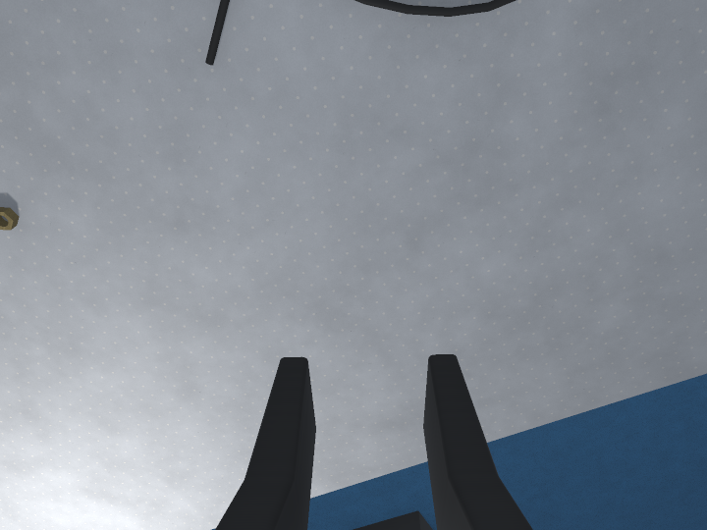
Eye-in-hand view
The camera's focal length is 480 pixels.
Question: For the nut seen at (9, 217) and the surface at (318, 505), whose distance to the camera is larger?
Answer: surface at (318, 505)

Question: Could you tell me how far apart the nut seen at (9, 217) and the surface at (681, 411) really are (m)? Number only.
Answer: 1.781

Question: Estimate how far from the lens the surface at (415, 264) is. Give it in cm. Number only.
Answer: 41.3

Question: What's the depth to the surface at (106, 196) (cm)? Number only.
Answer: 38.2

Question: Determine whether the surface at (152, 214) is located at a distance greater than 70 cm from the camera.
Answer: No.

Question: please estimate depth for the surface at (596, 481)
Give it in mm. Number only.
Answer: 1690

